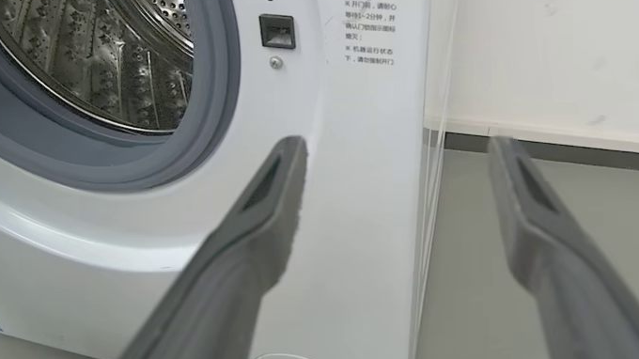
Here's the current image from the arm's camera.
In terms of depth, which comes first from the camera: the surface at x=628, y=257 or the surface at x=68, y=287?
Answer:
surface at x=68, y=287
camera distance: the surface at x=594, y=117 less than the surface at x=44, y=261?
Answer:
No
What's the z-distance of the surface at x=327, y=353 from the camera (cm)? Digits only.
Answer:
48.7
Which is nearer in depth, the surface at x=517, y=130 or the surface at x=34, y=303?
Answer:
surface at x=34, y=303
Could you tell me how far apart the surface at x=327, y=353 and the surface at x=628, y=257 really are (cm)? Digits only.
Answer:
54.3
